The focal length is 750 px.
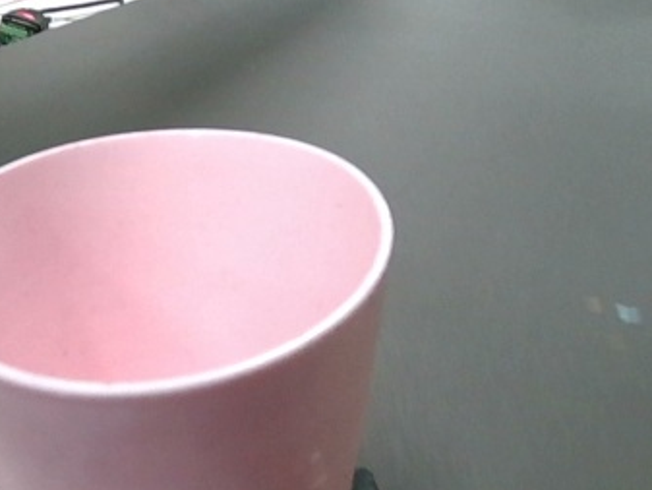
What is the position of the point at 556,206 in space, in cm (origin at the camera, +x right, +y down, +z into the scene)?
(9.9, -1.7, 34.1)

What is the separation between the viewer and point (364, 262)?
0.388ft

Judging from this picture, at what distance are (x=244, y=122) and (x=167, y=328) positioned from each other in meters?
0.29

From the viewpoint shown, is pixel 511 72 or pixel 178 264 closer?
pixel 178 264

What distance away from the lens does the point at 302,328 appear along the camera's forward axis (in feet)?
0.46

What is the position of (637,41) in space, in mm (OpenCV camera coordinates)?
(251, -165, 642)

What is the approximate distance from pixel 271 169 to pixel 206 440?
63mm

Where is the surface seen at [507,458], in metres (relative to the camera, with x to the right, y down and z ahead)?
(0.046, 0.054, 0.196)

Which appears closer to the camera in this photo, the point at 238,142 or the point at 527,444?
the point at 238,142

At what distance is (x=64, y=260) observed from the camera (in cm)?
13.6

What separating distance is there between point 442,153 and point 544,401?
7.77 inches

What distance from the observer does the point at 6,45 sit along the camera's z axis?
570mm

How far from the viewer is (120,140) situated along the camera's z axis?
5.35 inches

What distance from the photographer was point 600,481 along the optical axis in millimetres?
191

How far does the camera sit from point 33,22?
62.6 cm

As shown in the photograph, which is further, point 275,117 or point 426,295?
point 275,117

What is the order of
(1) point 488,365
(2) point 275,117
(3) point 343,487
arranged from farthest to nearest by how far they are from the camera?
(2) point 275,117, (1) point 488,365, (3) point 343,487

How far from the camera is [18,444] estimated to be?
0.09 m

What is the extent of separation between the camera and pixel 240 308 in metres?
0.15

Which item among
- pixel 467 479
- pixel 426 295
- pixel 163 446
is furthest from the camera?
pixel 426 295

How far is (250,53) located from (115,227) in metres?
0.46

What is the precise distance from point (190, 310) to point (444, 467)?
8.2 centimetres

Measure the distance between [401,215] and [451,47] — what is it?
32.2 cm
